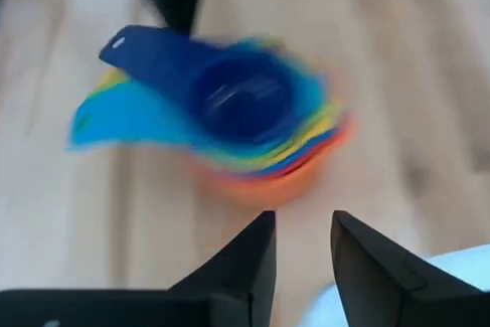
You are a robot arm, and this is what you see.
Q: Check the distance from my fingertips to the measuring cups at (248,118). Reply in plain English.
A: Right now, the measuring cups at (248,118) is 2.6 in from the gripper tips.
